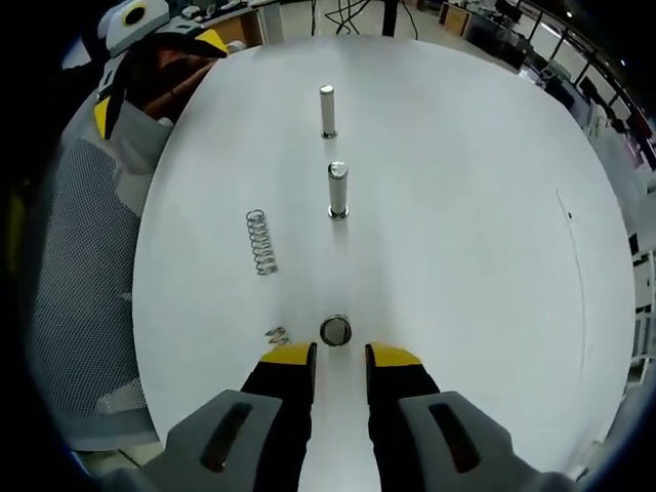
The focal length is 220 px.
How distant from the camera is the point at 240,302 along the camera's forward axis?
0.154 metres

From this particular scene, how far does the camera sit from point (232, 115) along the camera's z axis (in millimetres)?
218

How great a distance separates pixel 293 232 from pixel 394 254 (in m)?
0.081

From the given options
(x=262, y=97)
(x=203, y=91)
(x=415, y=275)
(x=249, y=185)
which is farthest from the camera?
(x=203, y=91)

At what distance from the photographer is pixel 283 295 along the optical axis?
0.156 meters

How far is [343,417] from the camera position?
0.422 feet

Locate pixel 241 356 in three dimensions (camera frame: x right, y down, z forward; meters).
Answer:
(-0.074, 0.082, 0.143)

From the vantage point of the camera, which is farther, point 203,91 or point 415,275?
point 203,91

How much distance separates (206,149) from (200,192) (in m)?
0.064

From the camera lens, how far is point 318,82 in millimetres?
232

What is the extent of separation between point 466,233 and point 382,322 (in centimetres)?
10.8

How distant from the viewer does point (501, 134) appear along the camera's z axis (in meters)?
0.210

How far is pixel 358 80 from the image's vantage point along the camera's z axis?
0.763 ft

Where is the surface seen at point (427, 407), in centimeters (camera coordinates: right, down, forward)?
(2.9, 5.0, 5.1)

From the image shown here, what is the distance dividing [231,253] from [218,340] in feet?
0.240

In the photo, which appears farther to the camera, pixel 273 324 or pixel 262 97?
pixel 262 97

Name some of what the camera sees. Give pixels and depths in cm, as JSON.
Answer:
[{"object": "sprung pin", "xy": [335, 330], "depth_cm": 14.8}]

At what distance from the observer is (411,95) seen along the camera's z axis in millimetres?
223
